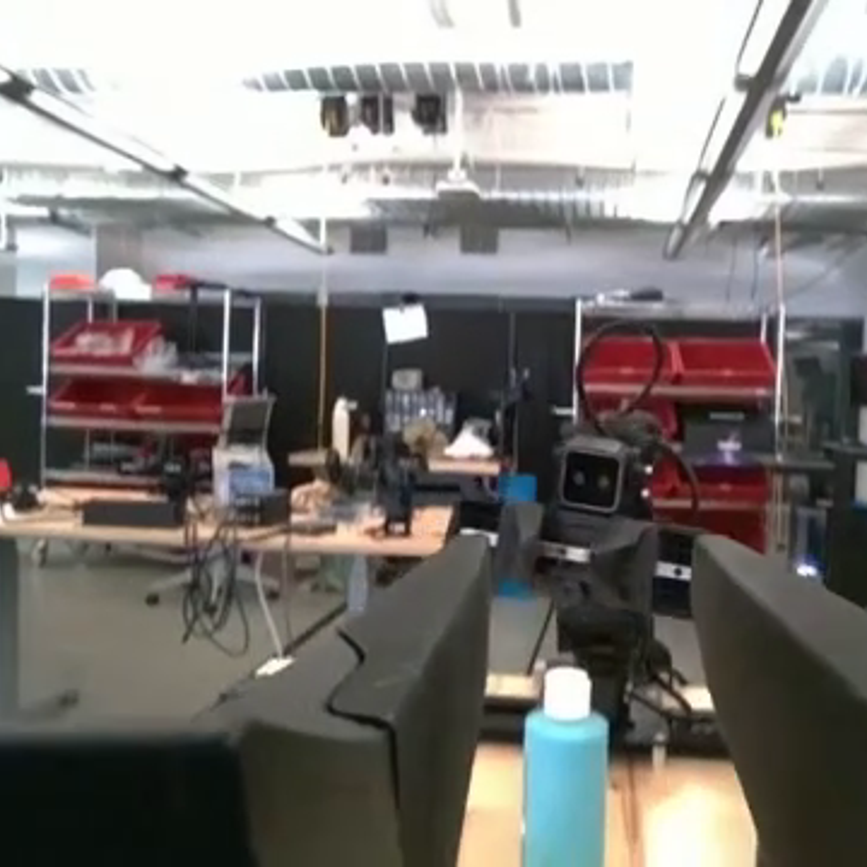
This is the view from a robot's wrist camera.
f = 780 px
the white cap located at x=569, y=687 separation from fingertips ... 37.8 centimeters
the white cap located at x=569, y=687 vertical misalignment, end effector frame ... 24.2 centimeters down
